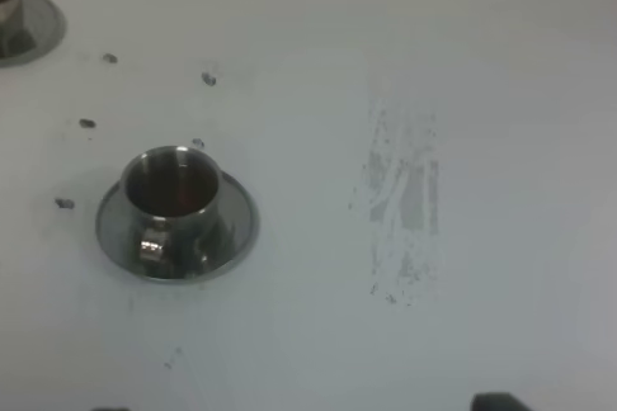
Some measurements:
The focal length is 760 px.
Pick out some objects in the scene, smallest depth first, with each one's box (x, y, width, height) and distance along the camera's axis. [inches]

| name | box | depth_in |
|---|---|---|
| metal cup | [119, 146, 103, 122] | 18.0 |
| metal saucer | [95, 173, 164, 110] | 18.0 |

